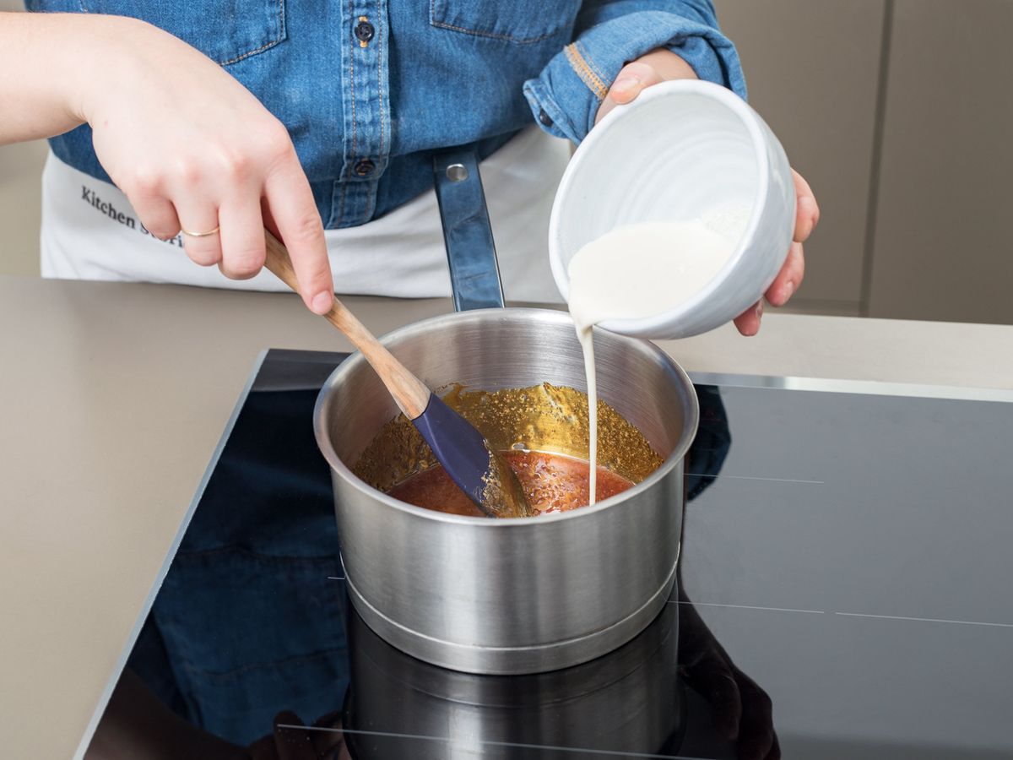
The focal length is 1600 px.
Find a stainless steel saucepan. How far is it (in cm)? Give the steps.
Position in the image: (525, 556)
Opposite edges: (464, 151), (528, 670)
Apparent size = √((528 - 464)² + (670 - 151)²) = 523 px
Actual size ≈ 21.6 cm
Distance from the camera = focal length · actual size / apparent size = 1600 · 21.6 / 523 = 66.1 cm
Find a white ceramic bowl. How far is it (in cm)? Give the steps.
Position in the image: (680, 186)
Opposite edges: (582, 143), (786, 248)
Apparent size = √((786 - 582)² + (248 - 143)²) = 229 px
Actual size ≈ 10.2 cm
Distance from the camera = focal length · actual size / apparent size = 1600 · 10.2 / 229 = 71.3 cm
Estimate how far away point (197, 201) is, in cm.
68.0
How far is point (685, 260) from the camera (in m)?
0.70
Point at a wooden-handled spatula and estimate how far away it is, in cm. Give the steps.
Position in the image: (425, 410)
Opposite edges: (264, 230), (523, 516)
Apparent size = √((523 - 264)² + (516 - 230)²) = 386 px
Actual size ≈ 17.7 cm
Distance from the camera = focal length · actual size / apparent size = 1600 · 17.7 / 386 = 73.4 cm
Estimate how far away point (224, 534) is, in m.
0.73
